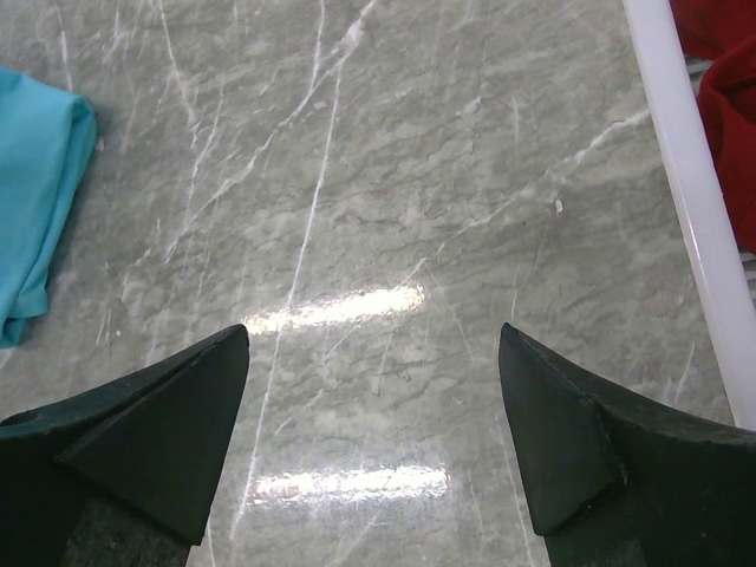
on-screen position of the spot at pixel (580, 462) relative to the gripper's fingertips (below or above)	below
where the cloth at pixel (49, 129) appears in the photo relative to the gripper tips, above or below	above
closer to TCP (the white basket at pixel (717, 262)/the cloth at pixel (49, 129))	white basket
